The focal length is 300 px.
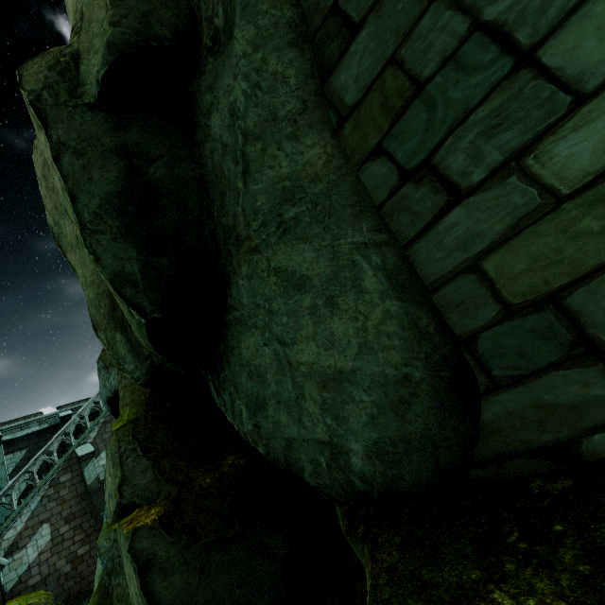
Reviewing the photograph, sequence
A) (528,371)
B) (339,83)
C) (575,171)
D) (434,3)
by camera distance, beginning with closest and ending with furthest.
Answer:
(575,171) < (528,371) < (434,3) < (339,83)

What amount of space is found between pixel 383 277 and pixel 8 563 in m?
21.4

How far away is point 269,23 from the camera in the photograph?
3.14 m

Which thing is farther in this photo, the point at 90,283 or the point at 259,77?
the point at 90,283

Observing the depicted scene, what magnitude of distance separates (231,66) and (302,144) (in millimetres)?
1357

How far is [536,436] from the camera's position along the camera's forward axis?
212 centimetres

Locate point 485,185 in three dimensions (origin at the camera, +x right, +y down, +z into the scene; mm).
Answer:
(1309, -835, 2164)

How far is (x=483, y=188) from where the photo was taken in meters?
2.17

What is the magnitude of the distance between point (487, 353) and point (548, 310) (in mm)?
484

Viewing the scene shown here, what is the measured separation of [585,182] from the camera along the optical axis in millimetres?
1832

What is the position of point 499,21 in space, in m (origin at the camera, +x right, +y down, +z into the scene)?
(1.32, -1.88, 2.02)

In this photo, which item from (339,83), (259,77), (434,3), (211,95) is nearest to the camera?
(434,3)

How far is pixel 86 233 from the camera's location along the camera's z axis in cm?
350

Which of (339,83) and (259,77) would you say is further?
(259,77)

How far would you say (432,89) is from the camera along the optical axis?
91.5 inches

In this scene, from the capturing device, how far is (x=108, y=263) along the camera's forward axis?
11.2 feet

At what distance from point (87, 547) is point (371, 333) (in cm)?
2101

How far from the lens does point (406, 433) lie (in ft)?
8.27

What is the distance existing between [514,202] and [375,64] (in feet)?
5.47

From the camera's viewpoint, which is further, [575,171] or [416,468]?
[416,468]

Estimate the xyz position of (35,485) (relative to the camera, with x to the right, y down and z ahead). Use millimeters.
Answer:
(-13608, 9321, 15414)

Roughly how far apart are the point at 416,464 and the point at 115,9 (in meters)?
6.10

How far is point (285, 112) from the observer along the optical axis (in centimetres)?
309
